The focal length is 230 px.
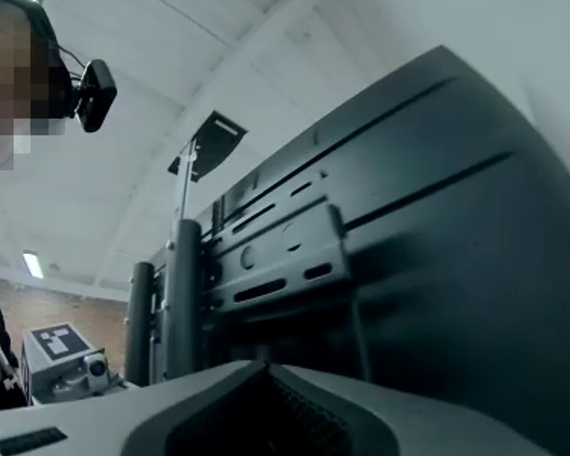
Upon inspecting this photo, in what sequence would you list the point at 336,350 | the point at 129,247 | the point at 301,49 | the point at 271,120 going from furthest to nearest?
the point at 129,247, the point at 271,120, the point at 301,49, the point at 336,350

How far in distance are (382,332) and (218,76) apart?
1.513 meters

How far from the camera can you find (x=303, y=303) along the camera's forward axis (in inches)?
8.58

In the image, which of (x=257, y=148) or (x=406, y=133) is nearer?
(x=406, y=133)

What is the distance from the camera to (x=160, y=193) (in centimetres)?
205.7

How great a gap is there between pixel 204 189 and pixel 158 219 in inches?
30.18

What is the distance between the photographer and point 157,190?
78.87 inches

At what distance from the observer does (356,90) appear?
146.0cm

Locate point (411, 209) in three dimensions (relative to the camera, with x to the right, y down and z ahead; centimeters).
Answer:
(13.8, -2.3, 23.6)

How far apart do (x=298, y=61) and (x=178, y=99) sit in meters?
0.794

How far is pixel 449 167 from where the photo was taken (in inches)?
8.69

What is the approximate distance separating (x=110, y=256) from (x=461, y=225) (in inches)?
149.12

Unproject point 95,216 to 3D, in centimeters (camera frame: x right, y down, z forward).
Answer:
(-211.2, -17.2, 211.0)

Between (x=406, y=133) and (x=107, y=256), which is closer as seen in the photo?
(x=406, y=133)

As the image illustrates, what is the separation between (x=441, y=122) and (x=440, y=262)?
0.576 feet

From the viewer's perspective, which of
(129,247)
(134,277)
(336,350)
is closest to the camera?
(336,350)

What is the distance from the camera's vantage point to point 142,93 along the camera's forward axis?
1.228 m

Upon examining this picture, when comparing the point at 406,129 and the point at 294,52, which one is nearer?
the point at 406,129

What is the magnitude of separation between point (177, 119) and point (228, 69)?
1.715ft

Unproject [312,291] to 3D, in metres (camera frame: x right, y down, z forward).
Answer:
(0.025, 0.056, 0.198)

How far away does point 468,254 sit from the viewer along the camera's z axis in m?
0.180

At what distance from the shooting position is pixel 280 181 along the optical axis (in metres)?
0.408

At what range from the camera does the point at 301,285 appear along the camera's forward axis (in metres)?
0.202
